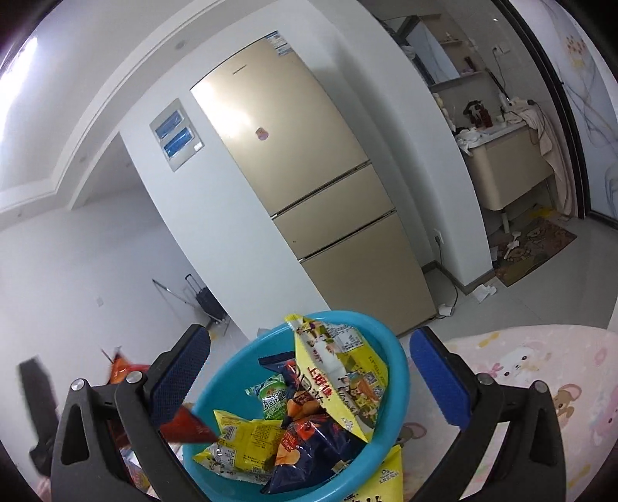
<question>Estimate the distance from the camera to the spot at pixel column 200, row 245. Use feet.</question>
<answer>~5.7 feet</answer>
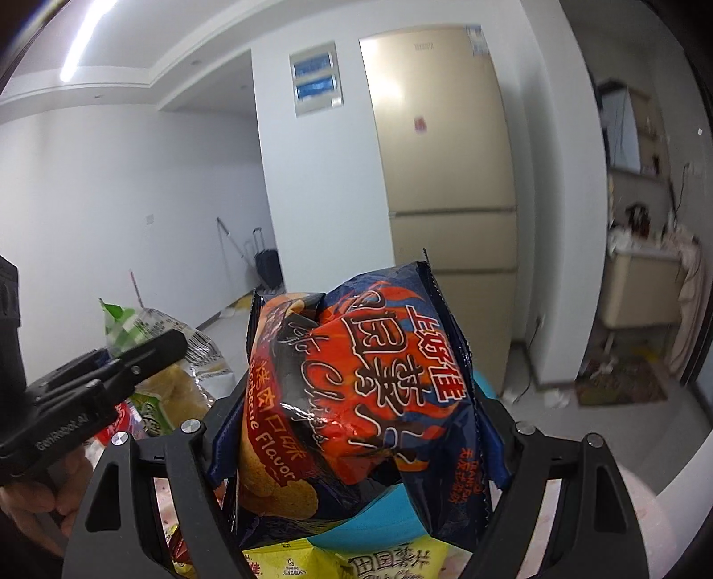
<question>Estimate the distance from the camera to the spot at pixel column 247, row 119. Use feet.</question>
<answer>~9.6 feet</answer>
